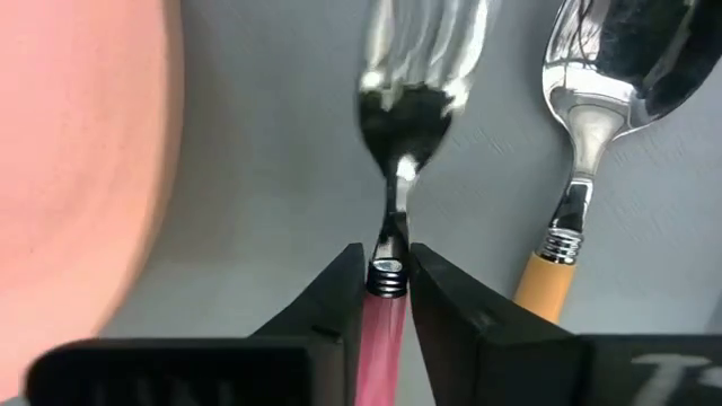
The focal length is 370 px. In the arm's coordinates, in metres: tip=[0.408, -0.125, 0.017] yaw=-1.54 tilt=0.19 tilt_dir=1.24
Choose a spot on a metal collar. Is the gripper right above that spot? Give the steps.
Metal collar: at (385, 274)
Where the gripper would land: (400, 265)
Gap right in the picture: about -0.003 m
Gap up in the picture: about 0.001 m
Picture right, in the arm's axes = (cos(yaw), sin(yaw)) = (cos(-1.54), sin(-1.54)) = (0.031, -1.000)
Picture up, in the arm's axes = (-sin(yaw), cos(yaw)) = (1.000, 0.031)
Move = gap right * picture right + gap up * picture up = -0.003 * (0.031, -1.000) + 0.001 * (1.000, 0.031) = (0.001, 0.003) m
Goal = tip + move = (0.408, -0.125) + (0.001, 0.003) = (0.409, -0.122) m
Distance to move = sqrt(0.001^2 + 0.003^2) = 0.003 m
Lined up (within 0.02 m)? 0.003 < 0.02, so yes
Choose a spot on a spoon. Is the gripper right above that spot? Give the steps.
Spoon: at (605, 78)
Where the gripper would land: (400, 265)
Gap right in the picture: about 0.056 m
Gap up in the picture: about 0.052 m
Picture right, in the arm's axes = (cos(yaw), sin(yaw)) = (cos(-1.54), sin(-1.54)) = (0.031, -1.000)
Picture up, in the arm's axes = (-sin(yaw), cos(yaw)) = (1.000, 0.031)
Move = gap right * picture right + gap up * picture up = 0.056 * (0.031, -1.000) + 0.052 * (1.000, 0.031) = (0.054, -0.054) m
Goal = tip + move = (0.408, -0.125) + (0.054, -0.054) = (0.462, -0.179) m
Distance to move = sqrt(0.054^2 + (-0.054)^2) = 0.076 m
Lined up (within 0.02 m)? 0.076 >= 0.02, so no
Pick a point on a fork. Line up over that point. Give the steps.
Fork: at (412, 78)
Where the gripper would land: (400, 265)
Gap right in the picture: about 0.001 m
Gap up in the picture: about 0.052 m
Picture right, in the arm's axes = (cos(yaw), sin(yaw)) = (cos(-1.54), sin(-1.54)) = (0.031, -1.000)
Picture up, in the arm's axes = (-sin(yaw), cos(yaw)) = (1.000, 0.031)
Move = gap right * picture right + gap up * picture up = 0.001 * (0.031, -1.000) + 0.052 * (1.000, 0.031) = (0.052, 0.001) m
Goal = tip + move = (0.408, -0.125) + (0.052, 0.001) = (0.460, -0.124) m
Distance to move = sqrt(0.052^2 + 0.001^2) = 0.052 m
Lined up to begin with (within 0.02 m)? 0.052 >= 0.02, so no
